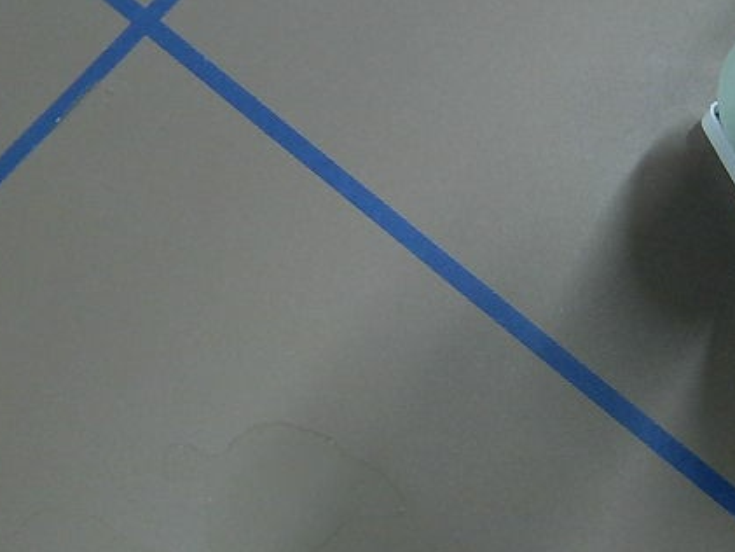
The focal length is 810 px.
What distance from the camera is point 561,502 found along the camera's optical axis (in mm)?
339

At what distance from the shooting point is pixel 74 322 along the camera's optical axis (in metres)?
0.38

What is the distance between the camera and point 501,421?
348 millimetres

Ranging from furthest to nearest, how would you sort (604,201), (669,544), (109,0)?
(109,0)
(604,201)
(669,544)

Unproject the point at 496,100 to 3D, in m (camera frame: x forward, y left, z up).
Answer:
(0.380, -0.061, 0.083)

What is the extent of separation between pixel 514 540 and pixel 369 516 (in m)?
0.06

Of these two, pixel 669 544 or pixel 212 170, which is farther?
pixel 212 170

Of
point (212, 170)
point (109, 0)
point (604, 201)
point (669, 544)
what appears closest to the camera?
point (669, 544)

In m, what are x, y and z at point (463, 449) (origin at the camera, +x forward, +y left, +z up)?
(0.348, -0.042, -0.076)

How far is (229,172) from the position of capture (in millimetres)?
387

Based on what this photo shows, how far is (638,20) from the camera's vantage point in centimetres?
38.1

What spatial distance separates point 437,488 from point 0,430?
198 mm

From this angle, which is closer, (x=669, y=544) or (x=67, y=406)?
(x=669, y=544)

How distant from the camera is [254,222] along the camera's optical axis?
0.38 m

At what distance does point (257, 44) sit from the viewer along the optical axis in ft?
1.31

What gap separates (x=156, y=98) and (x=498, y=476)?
24.0 centimetres

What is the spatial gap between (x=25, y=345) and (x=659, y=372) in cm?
28.6

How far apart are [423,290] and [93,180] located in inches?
6.53

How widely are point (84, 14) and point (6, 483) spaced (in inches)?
8.93

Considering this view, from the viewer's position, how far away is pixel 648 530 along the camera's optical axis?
33.2 cm

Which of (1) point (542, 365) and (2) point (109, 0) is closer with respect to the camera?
(1) point (542, 365)

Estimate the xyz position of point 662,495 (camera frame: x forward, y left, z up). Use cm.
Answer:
(33.4, -12.6, -9.4)

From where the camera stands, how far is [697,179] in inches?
14.24
